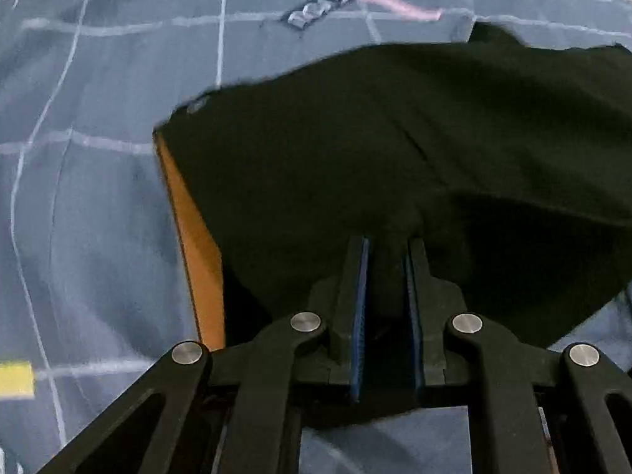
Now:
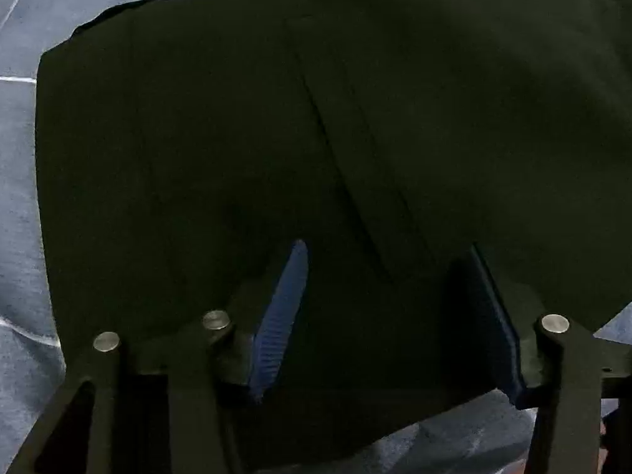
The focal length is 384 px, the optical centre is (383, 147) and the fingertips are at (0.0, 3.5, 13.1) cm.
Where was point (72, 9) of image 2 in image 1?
[144, 77]
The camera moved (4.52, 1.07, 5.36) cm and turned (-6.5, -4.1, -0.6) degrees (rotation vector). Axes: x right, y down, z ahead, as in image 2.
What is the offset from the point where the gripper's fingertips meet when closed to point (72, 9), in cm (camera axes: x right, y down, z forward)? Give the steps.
Match in image 1: (144, 77)
Lens distortion: too large to triangulate
Depth ≈ 15.9 cm
Right of the camera ≈ -18.3 cm
Down from the camera ≈ -8.1 cm
From the fingertips = (right, down, depth) − fingertips = (-18.3, -8.1, 15.9) − (0.0, 3.5, 13.1) = (-18.3, -11.6, 2.8) cm
Is that point where the fingertips would close? no
